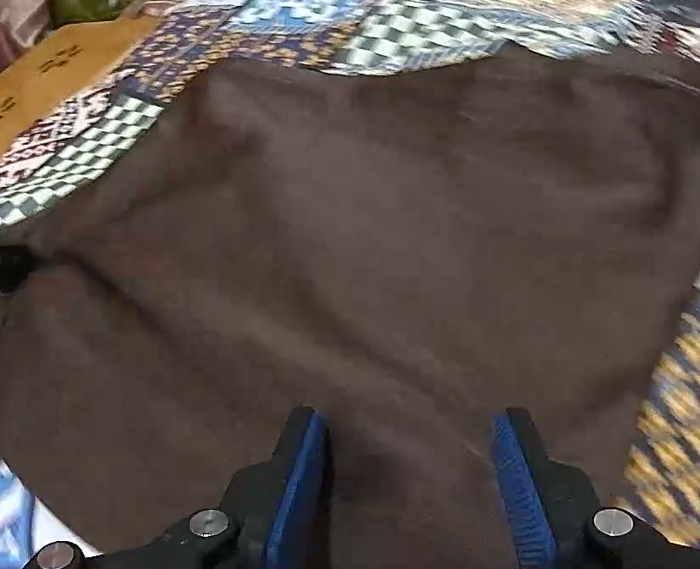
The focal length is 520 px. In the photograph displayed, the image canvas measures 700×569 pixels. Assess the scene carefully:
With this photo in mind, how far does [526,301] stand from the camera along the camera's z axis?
0.477 ft

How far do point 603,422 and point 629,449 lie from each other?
0.034 feet

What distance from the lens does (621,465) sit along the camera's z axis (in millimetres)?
116

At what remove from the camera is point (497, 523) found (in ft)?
0.355

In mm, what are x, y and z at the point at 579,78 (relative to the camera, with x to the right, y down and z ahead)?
(91, -85, 186)

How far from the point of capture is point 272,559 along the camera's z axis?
2.81 inches

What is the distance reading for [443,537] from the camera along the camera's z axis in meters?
0.108

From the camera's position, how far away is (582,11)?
1.238ft

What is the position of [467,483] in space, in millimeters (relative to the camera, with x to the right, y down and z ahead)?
(27, 47, 115)

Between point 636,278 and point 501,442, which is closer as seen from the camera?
point 501,442

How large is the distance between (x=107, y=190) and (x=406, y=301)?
0.552 ft

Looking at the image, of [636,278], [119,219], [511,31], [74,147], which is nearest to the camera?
[636,278]

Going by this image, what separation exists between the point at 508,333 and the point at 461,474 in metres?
0.044

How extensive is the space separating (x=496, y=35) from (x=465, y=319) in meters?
0.302

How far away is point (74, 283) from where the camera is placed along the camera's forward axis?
197mm

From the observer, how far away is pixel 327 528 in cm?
11.5

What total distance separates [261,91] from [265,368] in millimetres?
161

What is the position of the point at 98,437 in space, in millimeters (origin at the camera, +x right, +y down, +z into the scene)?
(-80, 47, 147)

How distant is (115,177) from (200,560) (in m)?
0.219

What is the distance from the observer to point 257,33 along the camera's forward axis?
1.537 feet

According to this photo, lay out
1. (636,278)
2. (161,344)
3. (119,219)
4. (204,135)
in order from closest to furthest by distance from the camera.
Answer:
(636,278)
(161,344)
(119,219)
(204,135)

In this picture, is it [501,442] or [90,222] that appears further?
[90,222]

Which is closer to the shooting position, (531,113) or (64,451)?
(64,451)
